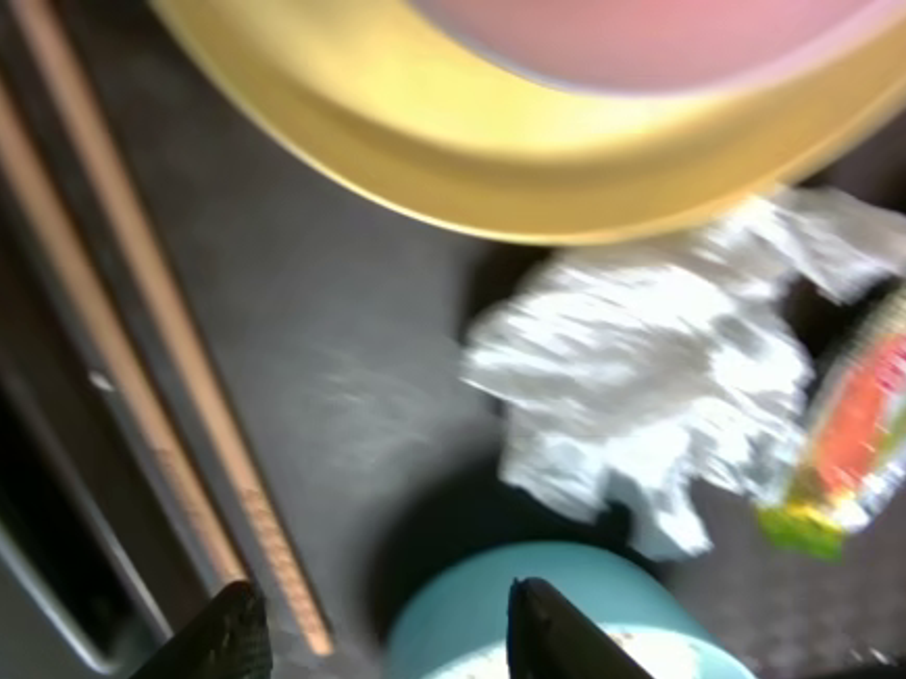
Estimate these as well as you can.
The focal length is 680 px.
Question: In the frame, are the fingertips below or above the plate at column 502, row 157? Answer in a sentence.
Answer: The fingertips appear below the plate at column 502, row 157 in the frame.

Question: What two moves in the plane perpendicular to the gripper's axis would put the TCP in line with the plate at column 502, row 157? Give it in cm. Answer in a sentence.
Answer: The alignment correction needed for the plate at column 502, row 157 in the gripper's own frame is 2.8 centimetres to the right and 5.0 centimetres up.

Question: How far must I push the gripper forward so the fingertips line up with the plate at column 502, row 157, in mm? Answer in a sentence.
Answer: Counting only the direction the gripper points, the plate at column 502, row 157 is ahead of the jaw tips by 86 millimetres.

